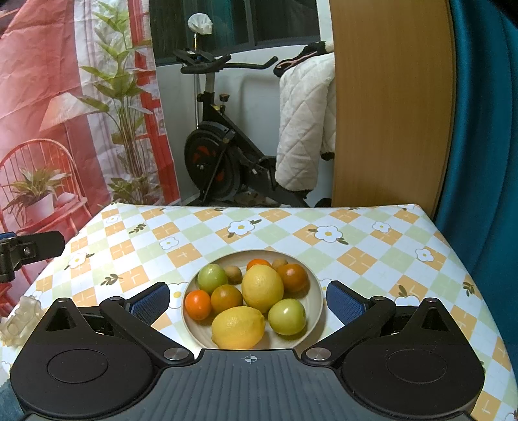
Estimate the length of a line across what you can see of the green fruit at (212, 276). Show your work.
True size ~ 4.2 cm
Edge pixels: (199, 286), (223, 269)
Size in pixels = sqrt((223 - 199)**2 + (286 - 269)**2) = 29 px
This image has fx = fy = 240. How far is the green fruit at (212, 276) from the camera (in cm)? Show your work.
Depth = focal length * true size / size in pixels = 240 * 4.2 / 29 = 34.8 cm
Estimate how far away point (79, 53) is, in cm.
60.2
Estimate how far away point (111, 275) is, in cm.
40.9
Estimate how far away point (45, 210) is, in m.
0.73
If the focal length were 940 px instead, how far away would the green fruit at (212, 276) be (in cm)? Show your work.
Depth = focal length * true size / size in pixels = 940 * 4.2 / 29 = 136.1 cm
